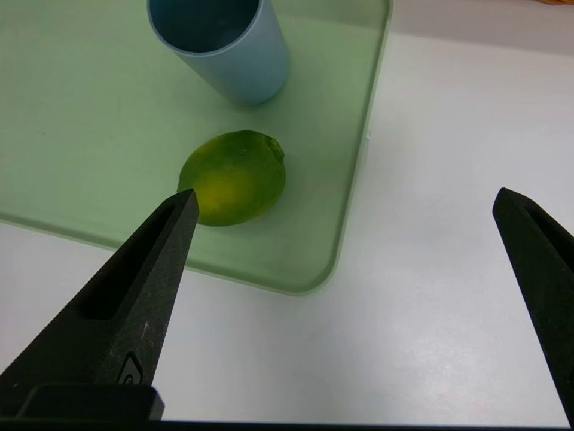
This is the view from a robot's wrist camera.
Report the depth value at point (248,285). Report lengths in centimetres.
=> Looks like 32.3 cm.
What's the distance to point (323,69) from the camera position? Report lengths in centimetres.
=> Looks like 32.4 cm.
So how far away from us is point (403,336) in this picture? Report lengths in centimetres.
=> 29.8 cm or so.
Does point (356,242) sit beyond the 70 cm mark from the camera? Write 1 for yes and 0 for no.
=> 0
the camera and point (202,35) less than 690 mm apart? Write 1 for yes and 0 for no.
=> 1
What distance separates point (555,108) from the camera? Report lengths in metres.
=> That's 0.288 m.
